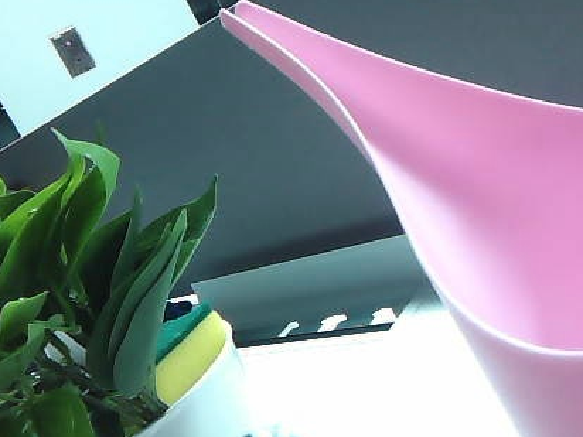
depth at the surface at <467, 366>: 48.7 cm
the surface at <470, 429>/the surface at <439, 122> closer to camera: the surface at <439, 122>
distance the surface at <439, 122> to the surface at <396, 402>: 30.8 cm
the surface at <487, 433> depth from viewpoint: 40.9 cm
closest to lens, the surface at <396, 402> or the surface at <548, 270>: the surface at <548, 270>
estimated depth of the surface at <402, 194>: 22.2 cm
